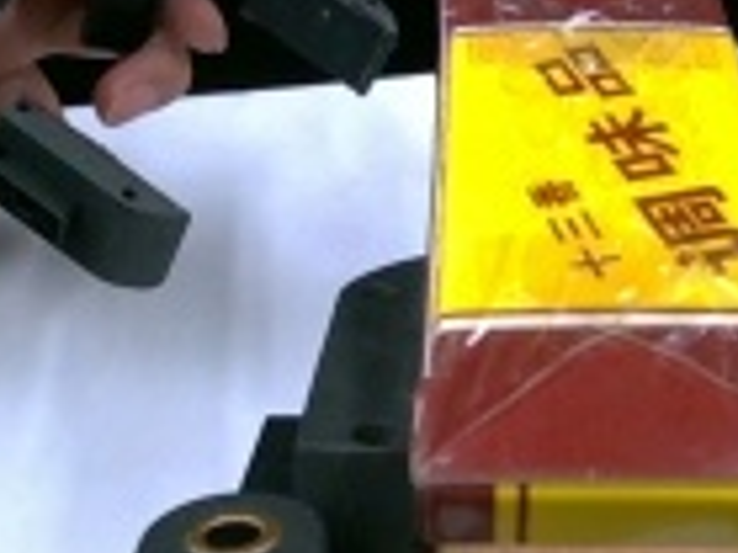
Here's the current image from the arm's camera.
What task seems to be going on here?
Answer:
A gripper seems to be handling a wrapped box of seasoning.
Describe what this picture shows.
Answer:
A plastic-wrapped red and yellow box with Chinese writing is next to dark gripper parts over a white surface, with part of a person's hand at the top left.
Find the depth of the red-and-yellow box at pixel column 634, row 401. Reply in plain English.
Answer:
It's roughly 2.8 inches from the lens.
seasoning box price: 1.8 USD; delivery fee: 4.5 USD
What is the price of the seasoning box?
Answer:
1.8 USD
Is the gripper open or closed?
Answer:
It can't be told for sure
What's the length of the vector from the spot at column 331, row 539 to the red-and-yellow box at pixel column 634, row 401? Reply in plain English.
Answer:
That's roughly 0.9 inches.
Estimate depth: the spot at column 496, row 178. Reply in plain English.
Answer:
It's 3.5 inches away.
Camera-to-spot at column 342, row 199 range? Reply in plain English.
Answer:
I'd say 15.2 inches.
